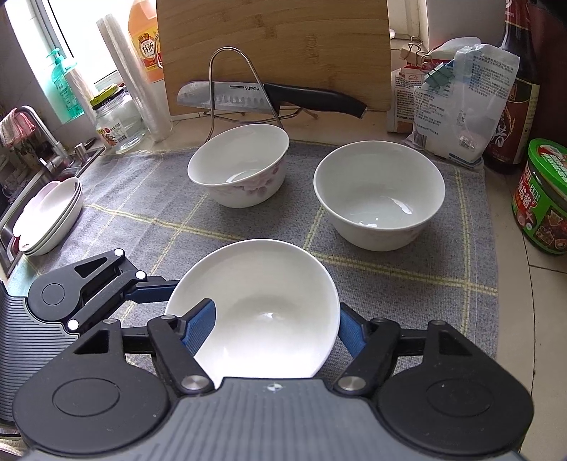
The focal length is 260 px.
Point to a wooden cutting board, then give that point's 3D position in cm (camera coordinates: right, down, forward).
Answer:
(273,52), at (-1.1, -23.0, 28.8)

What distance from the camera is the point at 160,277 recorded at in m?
0.167

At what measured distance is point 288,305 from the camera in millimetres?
158

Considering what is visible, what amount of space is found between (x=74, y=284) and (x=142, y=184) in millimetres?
285

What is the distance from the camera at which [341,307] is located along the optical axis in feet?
0.402

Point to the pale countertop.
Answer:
[526, 285]

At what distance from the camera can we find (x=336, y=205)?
23.6cm

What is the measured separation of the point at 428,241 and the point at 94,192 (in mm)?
544

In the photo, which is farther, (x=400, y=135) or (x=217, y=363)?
(x=400, y=135)

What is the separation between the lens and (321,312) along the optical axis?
13.6 centimetres

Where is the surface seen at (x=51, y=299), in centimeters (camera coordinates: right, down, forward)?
(-14.8, 4.2, 11.7)

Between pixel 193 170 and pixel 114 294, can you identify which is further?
pixel 193 170

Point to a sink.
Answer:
[44,170]

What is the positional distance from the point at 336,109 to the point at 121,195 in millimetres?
353

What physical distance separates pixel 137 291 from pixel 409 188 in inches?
9.46

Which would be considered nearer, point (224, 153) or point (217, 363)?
point (217, 363)

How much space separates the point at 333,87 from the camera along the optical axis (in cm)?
28.8

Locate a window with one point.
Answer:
(78, 28)

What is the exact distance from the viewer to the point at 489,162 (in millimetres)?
254

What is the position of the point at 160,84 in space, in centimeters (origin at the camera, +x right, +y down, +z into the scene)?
(-24.7, -30.3, 44.1)

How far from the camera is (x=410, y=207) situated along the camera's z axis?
225 mm
